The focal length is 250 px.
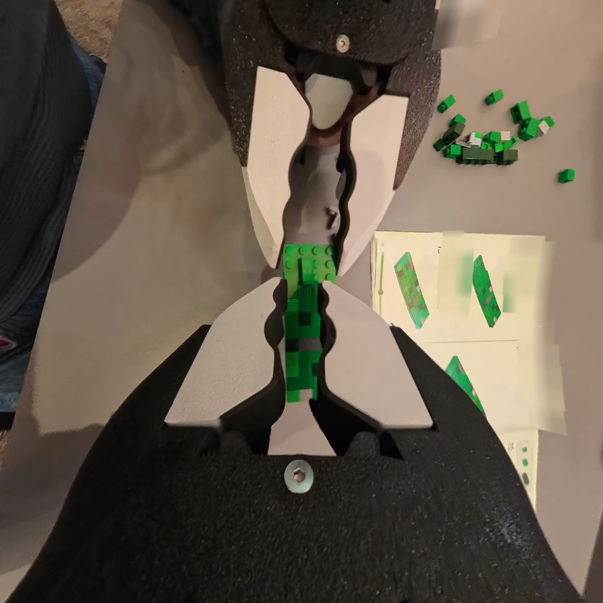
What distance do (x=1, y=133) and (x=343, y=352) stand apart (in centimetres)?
22.4

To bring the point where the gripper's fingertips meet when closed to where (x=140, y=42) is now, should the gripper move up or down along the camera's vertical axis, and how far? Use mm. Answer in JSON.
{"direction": "up", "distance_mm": 182}

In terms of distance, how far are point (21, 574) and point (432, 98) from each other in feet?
1.326

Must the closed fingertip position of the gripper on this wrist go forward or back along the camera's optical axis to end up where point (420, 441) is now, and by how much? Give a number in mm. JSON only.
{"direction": "back", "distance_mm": 84}

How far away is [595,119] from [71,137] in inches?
18.69

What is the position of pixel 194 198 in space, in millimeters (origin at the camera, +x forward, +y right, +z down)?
(198, -84, -80)

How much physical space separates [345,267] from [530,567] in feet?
0.424

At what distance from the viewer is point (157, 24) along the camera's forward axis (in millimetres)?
189

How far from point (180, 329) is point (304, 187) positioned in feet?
0.503

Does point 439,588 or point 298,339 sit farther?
point 298,339

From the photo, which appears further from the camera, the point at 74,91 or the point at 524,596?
the point at 74,91

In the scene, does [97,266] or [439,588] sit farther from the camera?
[97,266]

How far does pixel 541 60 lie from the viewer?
0.800 ft

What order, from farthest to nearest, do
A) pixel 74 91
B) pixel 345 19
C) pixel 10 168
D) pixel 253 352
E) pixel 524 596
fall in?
pixel 74 91
pixel 10 168
pixel 345 19
pixel 253 352
pixel 524 596

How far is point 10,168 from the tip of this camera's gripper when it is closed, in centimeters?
19.4

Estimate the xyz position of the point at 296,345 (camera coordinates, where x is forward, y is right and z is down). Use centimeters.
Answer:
(15.2, -0.3, 2.7)

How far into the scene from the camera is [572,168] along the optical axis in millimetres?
254

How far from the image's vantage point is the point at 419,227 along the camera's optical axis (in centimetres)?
23.0

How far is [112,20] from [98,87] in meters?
0.975

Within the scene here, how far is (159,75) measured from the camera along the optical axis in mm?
190

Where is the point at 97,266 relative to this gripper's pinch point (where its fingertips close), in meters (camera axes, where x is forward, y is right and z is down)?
(0.045, -0.152, -0.016)

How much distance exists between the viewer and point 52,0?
6.44 inches

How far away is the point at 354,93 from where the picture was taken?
0.457 ft

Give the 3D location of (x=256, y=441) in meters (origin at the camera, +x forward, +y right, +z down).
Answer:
(0.211, -0.037, 0.116)

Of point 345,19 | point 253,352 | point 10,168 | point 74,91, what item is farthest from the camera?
point 74,91

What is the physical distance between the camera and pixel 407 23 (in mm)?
107

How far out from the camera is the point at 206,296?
7.95 inches
